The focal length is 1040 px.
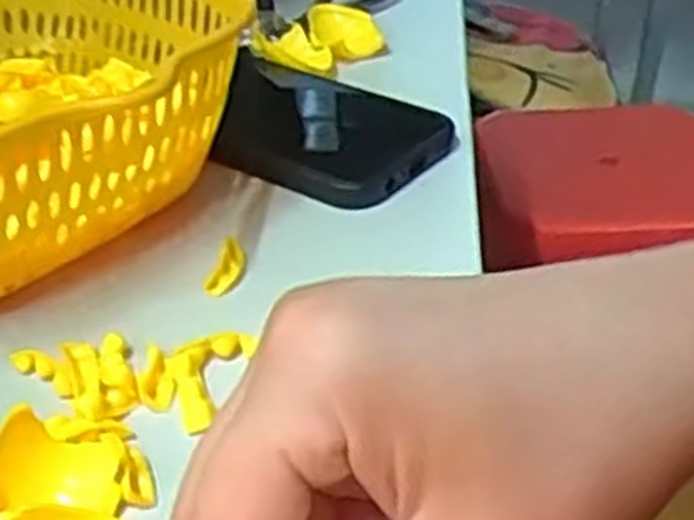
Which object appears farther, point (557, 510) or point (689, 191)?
point (689, 191)

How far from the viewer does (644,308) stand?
201mm

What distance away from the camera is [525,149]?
1.095 metres

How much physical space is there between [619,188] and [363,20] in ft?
1.900

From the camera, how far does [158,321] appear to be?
0.362m

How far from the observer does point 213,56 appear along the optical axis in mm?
363

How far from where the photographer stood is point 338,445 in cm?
18.6

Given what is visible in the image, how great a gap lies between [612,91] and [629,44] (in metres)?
0.217

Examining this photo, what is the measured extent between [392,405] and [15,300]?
218 millimetres

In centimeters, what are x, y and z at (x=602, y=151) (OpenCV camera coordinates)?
(27.2, -11.6, 112.2)

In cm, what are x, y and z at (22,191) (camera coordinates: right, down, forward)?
(-10.4, -2.2, 33.0)

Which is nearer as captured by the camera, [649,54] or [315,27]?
[315,27]

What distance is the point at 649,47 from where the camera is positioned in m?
2.060

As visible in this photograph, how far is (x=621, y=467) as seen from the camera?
190 mm

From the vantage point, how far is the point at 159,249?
1.309 ft

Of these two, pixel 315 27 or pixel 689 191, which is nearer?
pixel 315 27

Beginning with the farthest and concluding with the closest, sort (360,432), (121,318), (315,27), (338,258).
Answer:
(315,27) → (338,258) → (121,318) → (360,432)

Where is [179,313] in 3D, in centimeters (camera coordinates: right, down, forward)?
(-5.9, 1.9, 36.7)

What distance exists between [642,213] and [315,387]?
36.15 inches

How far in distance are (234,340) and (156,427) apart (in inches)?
1.62

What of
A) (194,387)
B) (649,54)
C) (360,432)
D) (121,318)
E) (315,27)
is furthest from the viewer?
(649,54)

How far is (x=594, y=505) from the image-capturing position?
7.45 inches

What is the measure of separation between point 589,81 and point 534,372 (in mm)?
1742
